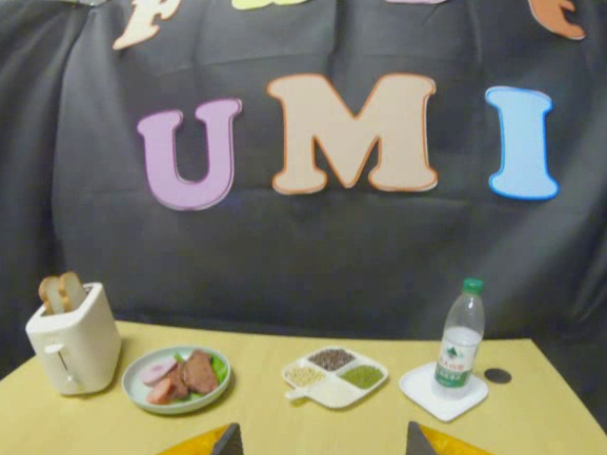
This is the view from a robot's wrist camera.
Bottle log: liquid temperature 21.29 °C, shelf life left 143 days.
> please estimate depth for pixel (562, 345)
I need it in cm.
About 61.3 centimeters
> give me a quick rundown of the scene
A yellowish tabletop holds a toaster with bread, a plate of food, a sectioned dish of seeds or grains, and a bottle on a small white plate. Behind it hangs a dark cloth with big colorful letters. Two gripper fingers with yellow-orange parts poke in at the bottom edge.
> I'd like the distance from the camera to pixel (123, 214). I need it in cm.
About 86.6 centimeters
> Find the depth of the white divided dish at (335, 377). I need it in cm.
About 53.7 centimeters
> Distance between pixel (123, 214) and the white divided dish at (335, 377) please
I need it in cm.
About 73.0 centimeters
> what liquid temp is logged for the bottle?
21.29 °C
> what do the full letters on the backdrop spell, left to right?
UMI
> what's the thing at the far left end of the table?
It's a white toaster with bread slices sticking out of the top.
